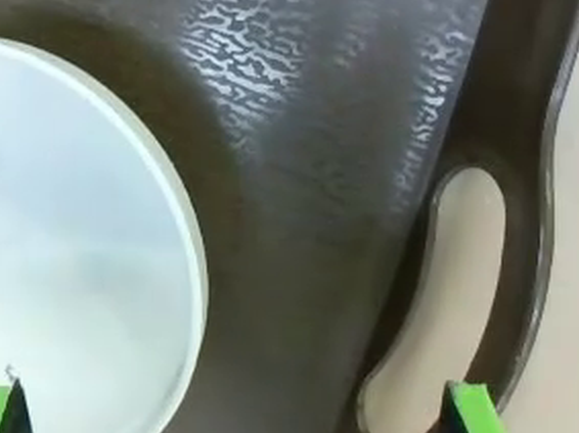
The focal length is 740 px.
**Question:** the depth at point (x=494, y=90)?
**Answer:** 18.1 centimetres

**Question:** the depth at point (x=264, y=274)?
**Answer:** 21.0 centimetres

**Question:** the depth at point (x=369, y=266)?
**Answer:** 20.7 centimetres

